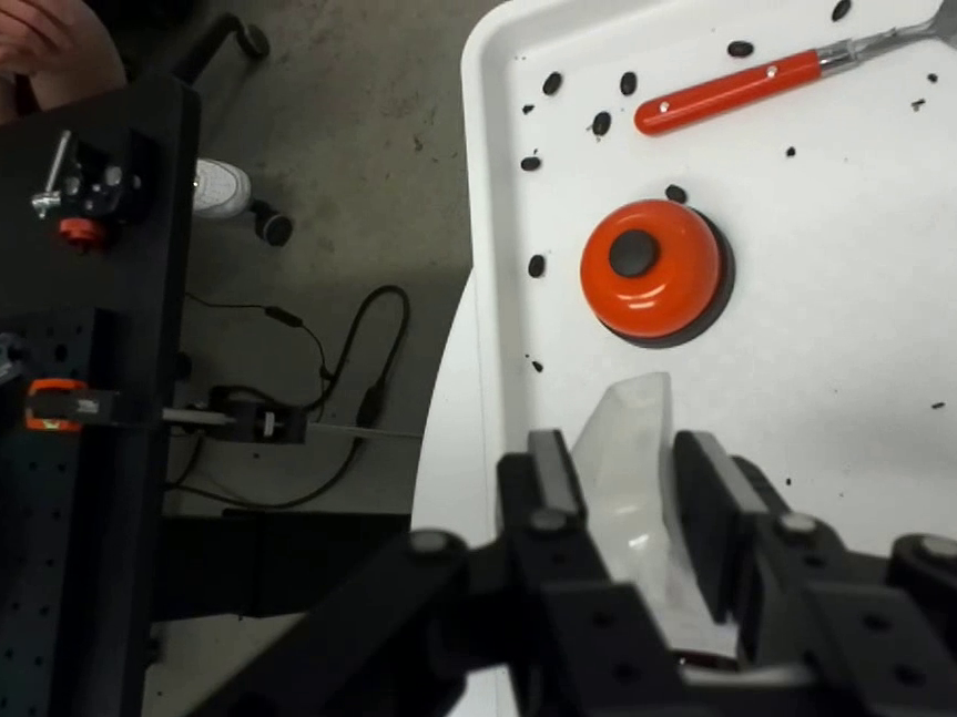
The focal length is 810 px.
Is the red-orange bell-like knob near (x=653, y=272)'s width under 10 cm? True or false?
true
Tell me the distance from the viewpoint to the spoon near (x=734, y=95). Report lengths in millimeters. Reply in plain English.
The spoon near (x=734, y=95) lies at roughly 387 mm from the camera.
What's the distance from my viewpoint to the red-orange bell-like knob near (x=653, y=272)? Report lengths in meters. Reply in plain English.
Measured from the camera, the red-orange bell-like knob near (x=653, y=272) is 0.368 m away.
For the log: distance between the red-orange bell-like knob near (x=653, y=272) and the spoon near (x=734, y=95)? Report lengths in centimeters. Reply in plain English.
The actual distance between the red-orange bell-like knob near (x=653, y=272) and the spoon near (x=734, y=95) is close to 9.9 cm.
